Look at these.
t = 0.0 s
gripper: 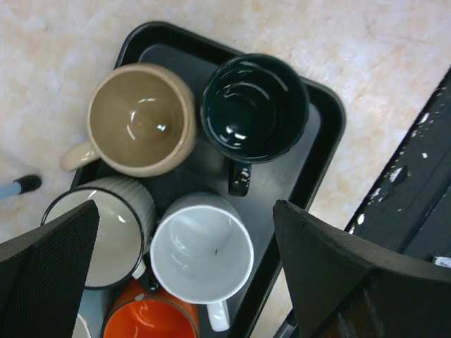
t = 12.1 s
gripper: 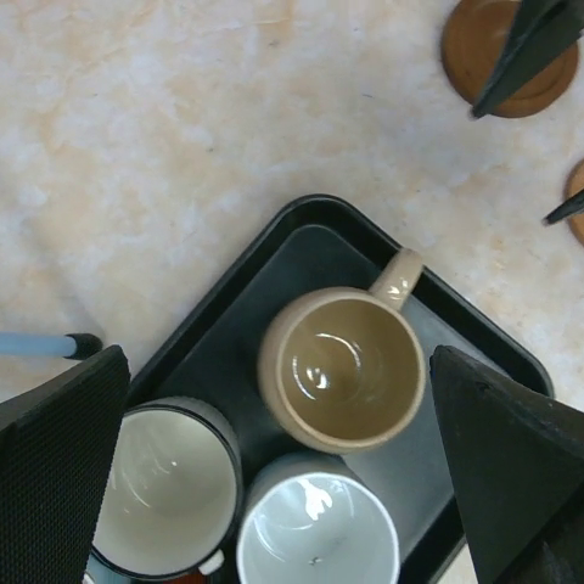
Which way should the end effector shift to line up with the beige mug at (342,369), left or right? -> right
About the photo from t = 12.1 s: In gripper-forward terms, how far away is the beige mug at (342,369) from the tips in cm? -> 9.8
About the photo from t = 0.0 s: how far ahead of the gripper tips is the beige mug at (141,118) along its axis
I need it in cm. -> 14.3
